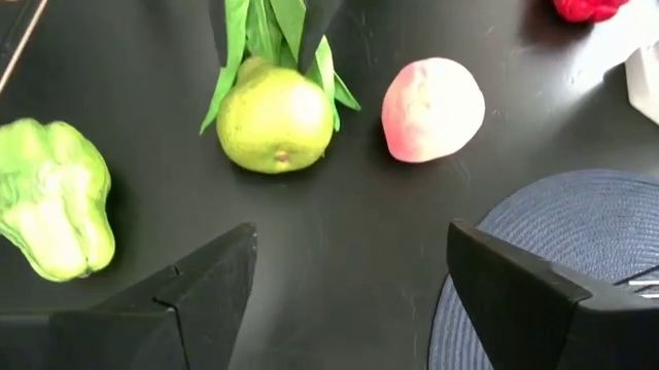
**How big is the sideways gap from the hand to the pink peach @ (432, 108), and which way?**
right 6 centimeters

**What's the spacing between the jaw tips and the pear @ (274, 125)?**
12 centimeters

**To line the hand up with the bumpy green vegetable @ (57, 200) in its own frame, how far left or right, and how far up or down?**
left 17 centimeters / down 2 centimeters

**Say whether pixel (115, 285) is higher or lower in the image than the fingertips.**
lower

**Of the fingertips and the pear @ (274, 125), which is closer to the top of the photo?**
the pear @ (274, 125)

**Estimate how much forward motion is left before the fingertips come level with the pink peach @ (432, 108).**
14 centimeters

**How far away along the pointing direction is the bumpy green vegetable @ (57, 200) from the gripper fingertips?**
8 centimeters

